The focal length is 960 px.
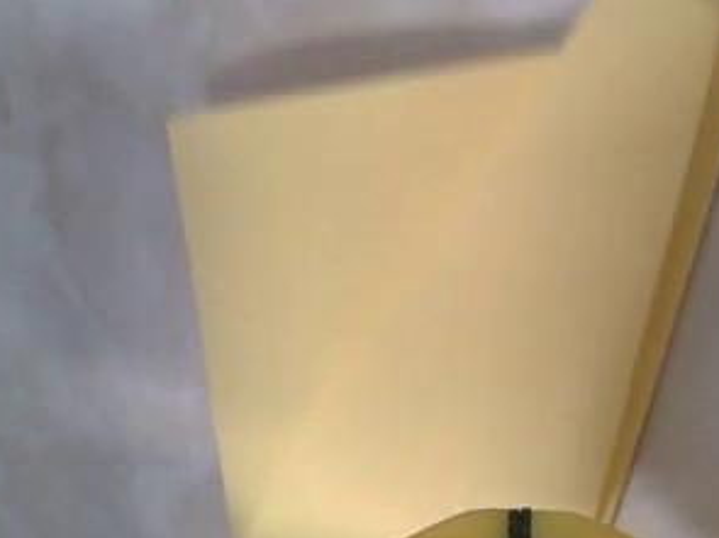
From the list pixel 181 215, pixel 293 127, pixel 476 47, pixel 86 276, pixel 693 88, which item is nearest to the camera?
pixel 693 88

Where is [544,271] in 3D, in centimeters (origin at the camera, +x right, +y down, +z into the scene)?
(1.9, 0.0, 9.9)

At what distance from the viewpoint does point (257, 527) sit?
15.1 cm

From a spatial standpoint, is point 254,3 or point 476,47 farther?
point 254,3

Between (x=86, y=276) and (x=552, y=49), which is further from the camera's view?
(x=86, y=276)

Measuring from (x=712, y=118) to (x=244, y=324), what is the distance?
8.0 centimetres

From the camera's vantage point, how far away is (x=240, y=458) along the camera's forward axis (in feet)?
0.501

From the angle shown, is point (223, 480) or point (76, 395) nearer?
point (223, 480)

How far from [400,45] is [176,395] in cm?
7.5

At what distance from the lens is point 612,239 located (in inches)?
3.68

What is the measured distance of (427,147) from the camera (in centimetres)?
11.3

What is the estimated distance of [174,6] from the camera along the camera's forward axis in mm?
152

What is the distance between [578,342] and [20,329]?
0.453 ft

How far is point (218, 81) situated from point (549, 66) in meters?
0.062

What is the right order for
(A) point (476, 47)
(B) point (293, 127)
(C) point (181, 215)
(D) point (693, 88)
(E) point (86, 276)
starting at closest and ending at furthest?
(D) point (693, 88), (A) point (476, 47), (B) point (293, 127), (C) point (181, 215), (E) point (86, 276)

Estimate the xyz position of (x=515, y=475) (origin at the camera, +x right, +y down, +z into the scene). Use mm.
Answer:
(18, 23, 107)

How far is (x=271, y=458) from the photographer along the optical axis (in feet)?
0.474

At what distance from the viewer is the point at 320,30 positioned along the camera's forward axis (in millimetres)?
129

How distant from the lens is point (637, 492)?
10.2cm

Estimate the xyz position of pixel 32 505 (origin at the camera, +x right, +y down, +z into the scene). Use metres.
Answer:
(-0.064, 0.047, 0.209)

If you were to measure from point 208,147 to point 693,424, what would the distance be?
0.085 meters

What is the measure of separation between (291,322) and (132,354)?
0.049m

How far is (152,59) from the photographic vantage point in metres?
0.158
